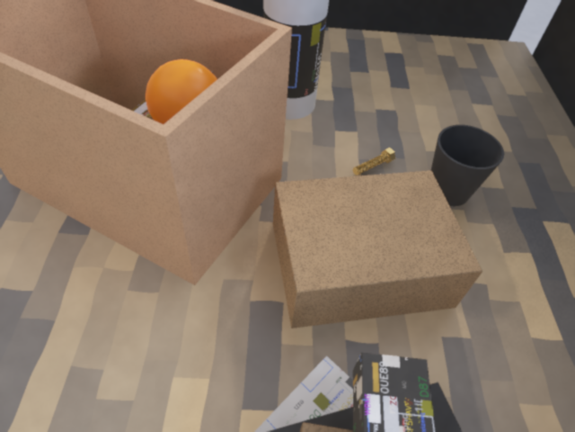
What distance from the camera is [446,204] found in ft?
1.65

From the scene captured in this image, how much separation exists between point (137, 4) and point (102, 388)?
1.394 ft

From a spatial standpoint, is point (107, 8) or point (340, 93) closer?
point (107, 8)

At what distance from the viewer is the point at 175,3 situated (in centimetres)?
49.2

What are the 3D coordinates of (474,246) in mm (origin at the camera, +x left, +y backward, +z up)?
(-239, -567, -38)

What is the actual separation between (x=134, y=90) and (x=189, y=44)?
0.15m

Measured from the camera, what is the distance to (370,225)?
1.561 ft

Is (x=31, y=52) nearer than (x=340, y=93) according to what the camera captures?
Yes

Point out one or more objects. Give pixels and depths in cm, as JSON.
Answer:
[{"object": "box", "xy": [369, 247], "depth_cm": 45.7}, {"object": "cup", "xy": [467, 152], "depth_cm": 60.8}]

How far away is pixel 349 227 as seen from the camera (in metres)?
0.47

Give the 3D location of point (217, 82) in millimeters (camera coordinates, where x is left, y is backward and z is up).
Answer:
(60, -385, 116)

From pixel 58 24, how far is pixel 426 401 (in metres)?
0.57

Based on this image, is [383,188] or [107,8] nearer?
[383,188]

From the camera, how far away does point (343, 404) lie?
421 millimetres

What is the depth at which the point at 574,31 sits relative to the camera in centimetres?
80.7

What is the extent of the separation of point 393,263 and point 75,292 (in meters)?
0.35

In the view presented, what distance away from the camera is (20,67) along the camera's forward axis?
1.253 feet

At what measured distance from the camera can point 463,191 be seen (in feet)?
1.89
